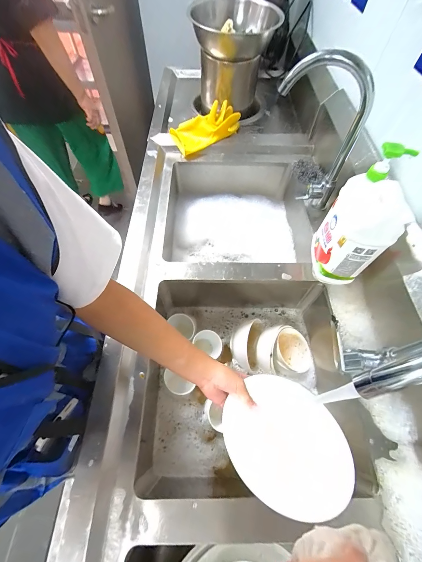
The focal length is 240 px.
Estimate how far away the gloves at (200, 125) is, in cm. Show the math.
Opposite edges: (179, 150), (239, 112)
Actual size: about 23.9 cm
Size in pixels = sqrt((239 - 179)^2 + (150 - 112)^2) = 71 px
Depth = focal length * actual size / size in pixels = 240 * 23.9 / 71 = 80.8 cm
